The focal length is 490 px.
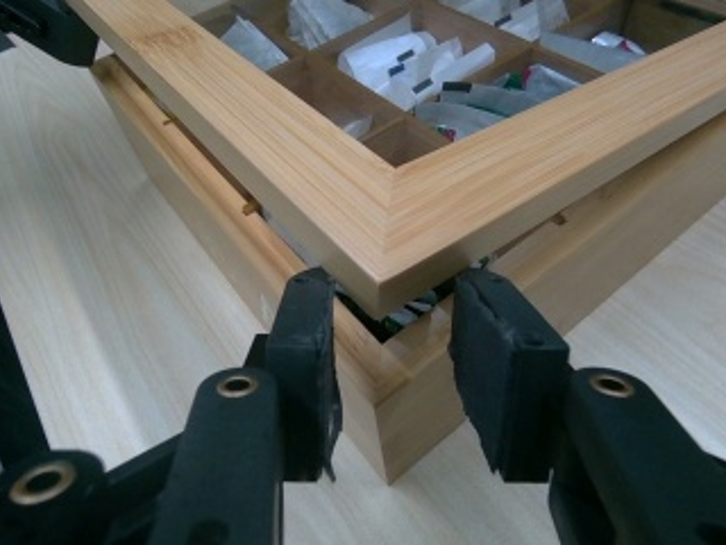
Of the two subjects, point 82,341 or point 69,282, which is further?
point 69,282

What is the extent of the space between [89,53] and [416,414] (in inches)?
7.90

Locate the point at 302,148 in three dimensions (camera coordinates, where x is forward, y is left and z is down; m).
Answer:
(0.101, 0.012, -0.026)

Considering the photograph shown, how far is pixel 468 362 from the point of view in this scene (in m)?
0.088

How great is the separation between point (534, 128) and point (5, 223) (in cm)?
30.5

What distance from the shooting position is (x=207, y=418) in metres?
0.061

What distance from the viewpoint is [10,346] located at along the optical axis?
0.291m

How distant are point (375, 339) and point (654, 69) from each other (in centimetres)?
10.9

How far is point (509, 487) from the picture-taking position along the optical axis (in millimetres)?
175

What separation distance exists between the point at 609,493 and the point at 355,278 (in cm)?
4.8

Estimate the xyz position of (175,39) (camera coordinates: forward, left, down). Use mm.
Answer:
(157, 60, -75)

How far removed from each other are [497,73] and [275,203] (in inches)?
5.56

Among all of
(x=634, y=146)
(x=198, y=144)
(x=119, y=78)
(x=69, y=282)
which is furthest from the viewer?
(x=69, y=282)

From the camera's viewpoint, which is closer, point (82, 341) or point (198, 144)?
point (198, 144)

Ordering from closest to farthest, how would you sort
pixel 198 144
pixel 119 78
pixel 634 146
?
1. pixel 634 146
2. pixel 198 144
3. pixel 119 78

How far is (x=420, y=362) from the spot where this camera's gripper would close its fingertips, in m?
0.022

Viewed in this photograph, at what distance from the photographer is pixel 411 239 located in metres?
0.086

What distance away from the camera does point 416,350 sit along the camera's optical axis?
0.127m

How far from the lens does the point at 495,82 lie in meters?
0.191

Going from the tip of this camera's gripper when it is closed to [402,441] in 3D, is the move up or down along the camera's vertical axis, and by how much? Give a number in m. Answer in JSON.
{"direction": "down", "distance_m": 0.046}

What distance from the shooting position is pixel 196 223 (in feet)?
0.738

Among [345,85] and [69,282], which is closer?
[345,85]

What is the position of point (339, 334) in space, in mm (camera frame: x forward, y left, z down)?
(118, 6, 15)

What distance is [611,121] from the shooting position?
0.114m

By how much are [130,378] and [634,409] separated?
0.677ft

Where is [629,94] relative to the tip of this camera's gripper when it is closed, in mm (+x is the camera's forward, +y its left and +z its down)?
(13, -61, -52)

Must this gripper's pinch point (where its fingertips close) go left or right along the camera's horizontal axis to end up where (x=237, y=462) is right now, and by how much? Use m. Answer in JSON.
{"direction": "left", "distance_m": 0.020}
